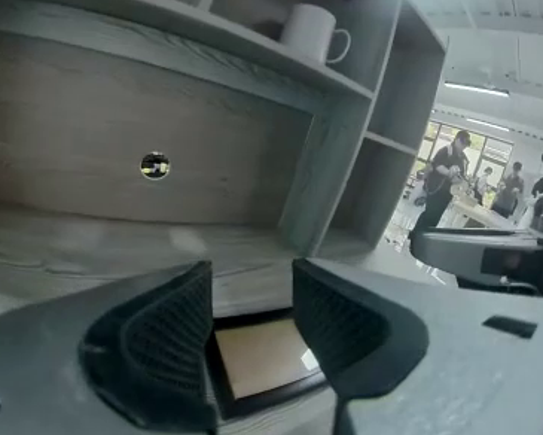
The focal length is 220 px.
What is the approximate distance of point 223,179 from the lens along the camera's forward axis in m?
0.43

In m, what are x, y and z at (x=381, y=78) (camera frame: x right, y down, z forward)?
(0.196, -0.225, 0.315)

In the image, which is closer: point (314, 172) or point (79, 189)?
point (79, 189)

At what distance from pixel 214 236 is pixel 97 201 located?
224mm

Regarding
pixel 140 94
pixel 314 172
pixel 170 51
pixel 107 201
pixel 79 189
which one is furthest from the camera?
pixel 314 172

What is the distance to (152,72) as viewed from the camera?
0.841ft

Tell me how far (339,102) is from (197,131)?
0.911ft

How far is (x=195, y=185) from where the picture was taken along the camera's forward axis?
15.89 inches

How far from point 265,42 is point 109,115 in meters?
0.26

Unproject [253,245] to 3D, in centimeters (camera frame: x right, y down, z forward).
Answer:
(-3.5, 5.5, 45.7)

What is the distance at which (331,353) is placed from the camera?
0.08 meters

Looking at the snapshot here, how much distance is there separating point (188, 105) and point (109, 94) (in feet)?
0.41

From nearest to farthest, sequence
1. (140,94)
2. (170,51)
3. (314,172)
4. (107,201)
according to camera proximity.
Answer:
1. (170,51)
2. (140,94)
3. (107,201)
4. (314,172)

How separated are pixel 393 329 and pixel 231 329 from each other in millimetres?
256

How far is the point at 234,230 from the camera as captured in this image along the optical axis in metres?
0.48

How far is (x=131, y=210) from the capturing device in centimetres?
36.7

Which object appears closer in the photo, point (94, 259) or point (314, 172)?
point (94, 259)

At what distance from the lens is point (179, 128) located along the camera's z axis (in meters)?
0.33

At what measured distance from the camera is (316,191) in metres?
0.45

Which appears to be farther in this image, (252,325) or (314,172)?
(314,172)

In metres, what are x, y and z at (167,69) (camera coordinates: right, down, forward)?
(-0.158, -0.216, 0.264)

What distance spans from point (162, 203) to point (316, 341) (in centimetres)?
37.5

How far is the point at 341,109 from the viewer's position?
0.38m
